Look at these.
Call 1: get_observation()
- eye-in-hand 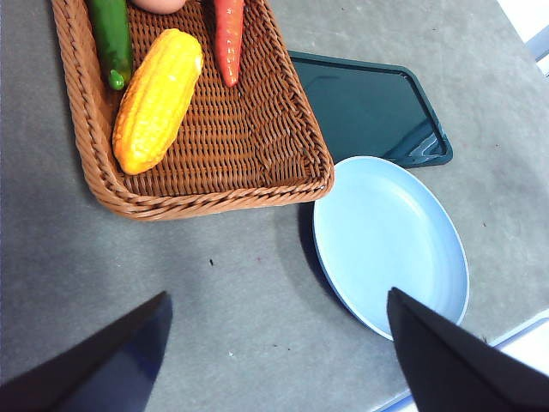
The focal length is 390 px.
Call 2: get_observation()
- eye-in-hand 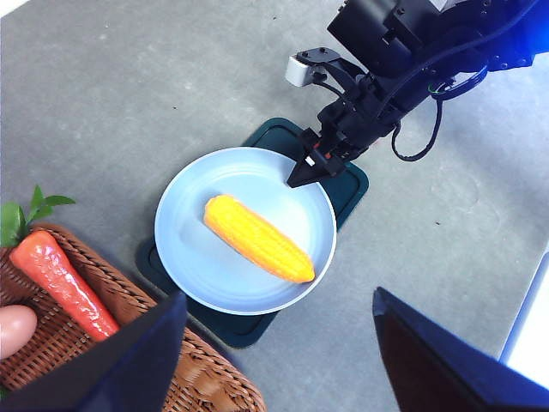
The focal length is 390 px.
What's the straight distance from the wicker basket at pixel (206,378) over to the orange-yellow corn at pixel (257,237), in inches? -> 5.6 inches.
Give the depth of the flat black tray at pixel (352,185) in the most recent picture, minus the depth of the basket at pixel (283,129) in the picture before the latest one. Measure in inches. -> 5.5 inches.
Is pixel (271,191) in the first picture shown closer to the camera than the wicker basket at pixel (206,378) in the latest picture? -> Yes.
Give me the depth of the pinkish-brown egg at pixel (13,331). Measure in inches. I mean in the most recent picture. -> 14.0 inches.
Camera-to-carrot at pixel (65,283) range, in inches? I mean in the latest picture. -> 14.1 inches.
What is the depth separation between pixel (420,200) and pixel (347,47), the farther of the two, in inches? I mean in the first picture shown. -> 3.4 inches.
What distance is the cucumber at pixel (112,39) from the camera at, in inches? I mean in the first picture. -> 12.5 inches.
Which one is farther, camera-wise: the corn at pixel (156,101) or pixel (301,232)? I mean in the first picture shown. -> Pixel (301,232).
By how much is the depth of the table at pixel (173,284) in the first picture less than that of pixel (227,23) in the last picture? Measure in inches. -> 12.1 inches.
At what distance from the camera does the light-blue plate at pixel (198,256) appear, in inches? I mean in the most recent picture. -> 17.4 inches.
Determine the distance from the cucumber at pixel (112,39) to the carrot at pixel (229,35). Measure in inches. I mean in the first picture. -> 4.3 inches.
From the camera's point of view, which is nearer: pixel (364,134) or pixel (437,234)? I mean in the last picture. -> Pixel (364,134).
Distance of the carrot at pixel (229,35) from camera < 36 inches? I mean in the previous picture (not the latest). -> Yes.
